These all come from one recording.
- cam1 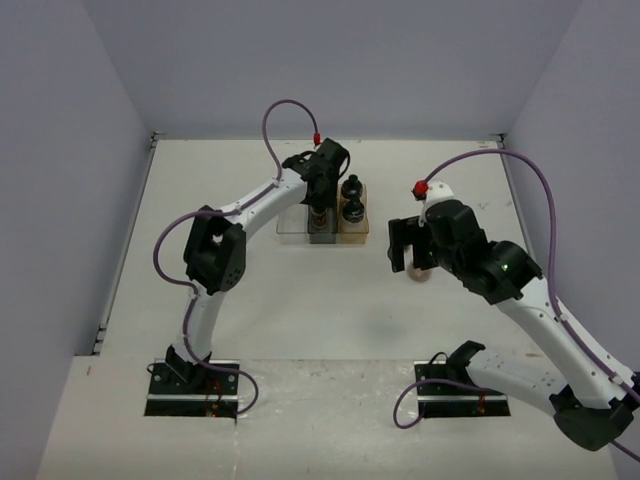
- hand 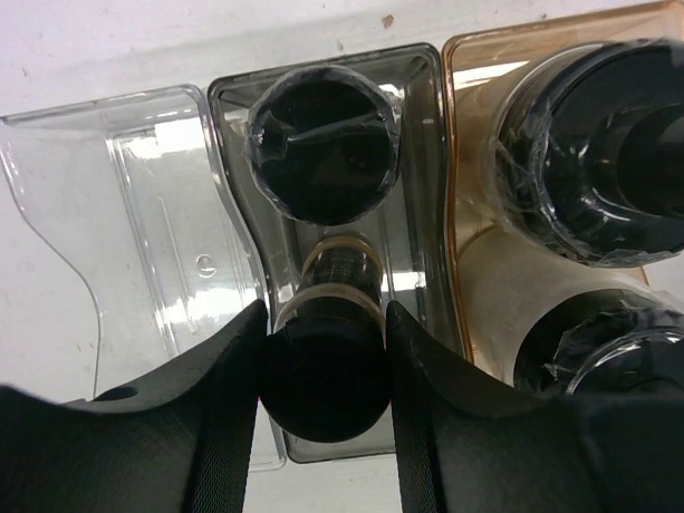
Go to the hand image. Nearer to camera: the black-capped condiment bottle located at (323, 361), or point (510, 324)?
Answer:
The closer one is the black-capped condiment bottle located at (323, 361).
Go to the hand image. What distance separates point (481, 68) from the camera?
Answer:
Roughly 14.0cm from the viewpoint.
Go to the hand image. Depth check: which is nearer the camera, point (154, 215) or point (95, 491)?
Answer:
Point (95, 491) is closer to the camera.
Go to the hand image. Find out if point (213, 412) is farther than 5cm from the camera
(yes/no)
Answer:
Yes.
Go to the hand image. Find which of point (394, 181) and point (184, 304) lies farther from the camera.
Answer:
point (184, 304)
